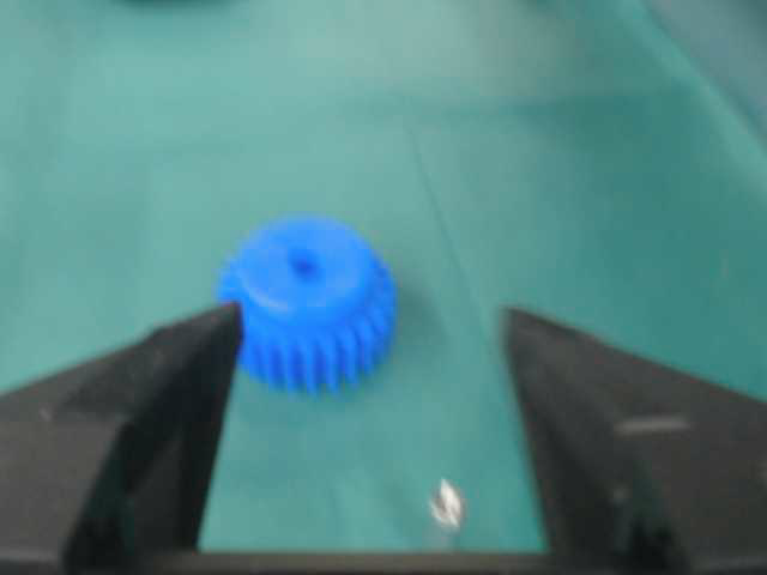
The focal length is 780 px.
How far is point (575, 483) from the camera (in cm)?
12.3
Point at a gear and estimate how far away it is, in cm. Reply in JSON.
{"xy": [309, 303], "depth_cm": 32.4}
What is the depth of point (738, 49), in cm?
53.1
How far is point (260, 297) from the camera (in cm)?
32.5
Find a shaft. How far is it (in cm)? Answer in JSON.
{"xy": [446, 504], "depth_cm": 27.6}
